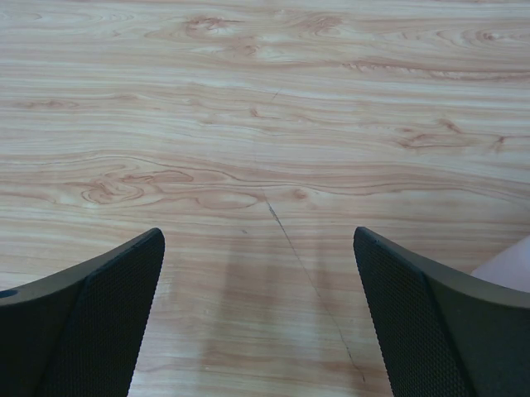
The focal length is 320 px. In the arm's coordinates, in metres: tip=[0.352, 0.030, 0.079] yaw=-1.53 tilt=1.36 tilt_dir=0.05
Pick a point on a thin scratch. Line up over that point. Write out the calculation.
Thin scratch: pixel (305, 271)
Where the gripper would land: (261, 277)
Error right in the picture ~ 0.029 m
Error up in the picture ~ 0.004 m
Picture right, in the arm's axes = (cos(yaw), sin(yaw)) = (cos(-1.53), sin(-1.53)) = (0.041, -0.999)
Picture up, in the arm's axes = (-sin(yaw), cos(yaw)) = (0.999, 0.041)
Move = error right * picture right + error up * picture up = 0.029 * (0.041, -0.999) + 0.004 * (0.999, 0.041) = (0.005, -0.029) m
Target = tip + move = (0.352, 0.030) + (0.005, -0.029) = (0.357, 0.001) m
Distance to move = sqrt(0.005**2 + (-0.029)**2) = 0.029 m
Already lined up (within 0.02 m)? 0.029 >= 0.02, so no
